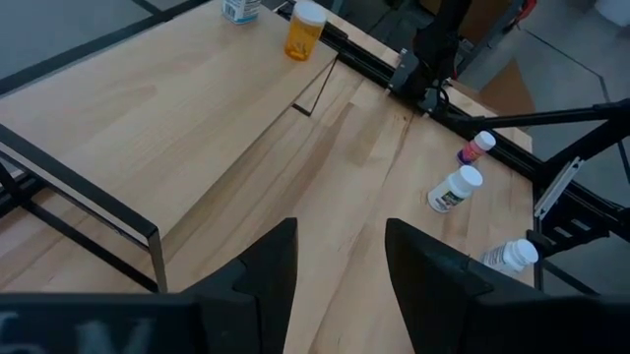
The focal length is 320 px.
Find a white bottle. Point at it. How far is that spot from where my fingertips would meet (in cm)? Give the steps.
Where the fingertips would meet: pixel (346, 235), depth ≈ 11.0 cm
White bottle: pixel (465, 180), depth ≈ 53.5 cm
Ahead = object depth - fingertip depth = 53.5 - 11.0 = 42.5 cm
Right of the fingertips ≈ 23.9 cm
Down from the fingertips ≈ -1.8 cm
Distance = √(ahead² + right² + down²) = √(42.5² + 23.9² + (-1.8)²) = 48.8 cm
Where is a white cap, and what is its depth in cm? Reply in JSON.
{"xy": [307, 15], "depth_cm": 41.4}
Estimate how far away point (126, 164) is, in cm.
29.0
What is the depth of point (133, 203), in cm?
27.4
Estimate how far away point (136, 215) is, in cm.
23.6
